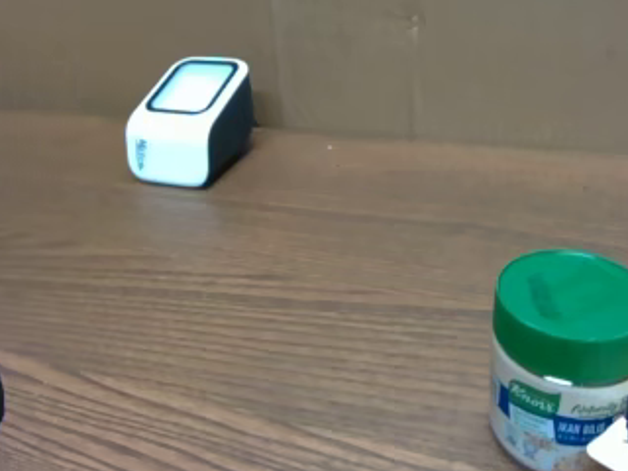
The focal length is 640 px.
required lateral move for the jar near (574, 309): right
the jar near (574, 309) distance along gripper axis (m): 0.146
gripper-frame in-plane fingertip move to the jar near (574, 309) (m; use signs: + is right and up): (0.103, -0.097)
